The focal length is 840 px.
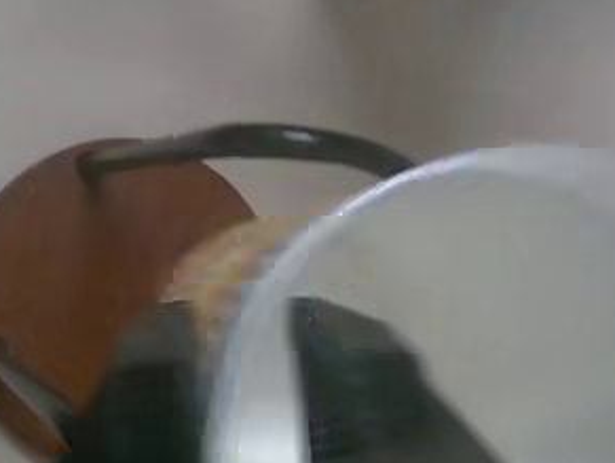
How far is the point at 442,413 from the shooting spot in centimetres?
7.7

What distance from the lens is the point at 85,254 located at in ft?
0.830

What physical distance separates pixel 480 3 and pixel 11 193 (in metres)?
0.198

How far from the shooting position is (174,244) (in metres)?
0.267

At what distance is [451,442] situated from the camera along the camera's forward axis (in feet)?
0.246

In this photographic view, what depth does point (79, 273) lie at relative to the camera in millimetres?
252

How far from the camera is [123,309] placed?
0.259 meters

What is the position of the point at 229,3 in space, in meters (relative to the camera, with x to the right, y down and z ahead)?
(-0.027, -0.078, 0.288)

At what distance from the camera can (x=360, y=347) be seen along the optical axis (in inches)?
3.34

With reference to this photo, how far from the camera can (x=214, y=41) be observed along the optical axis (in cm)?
28.4

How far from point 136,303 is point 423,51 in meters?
0.149

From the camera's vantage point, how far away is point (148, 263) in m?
0.262

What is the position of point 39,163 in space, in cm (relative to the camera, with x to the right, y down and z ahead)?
(-8.2, -2.1, 24.9)

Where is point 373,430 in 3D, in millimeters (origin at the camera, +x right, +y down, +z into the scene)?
(5, 17, 74)
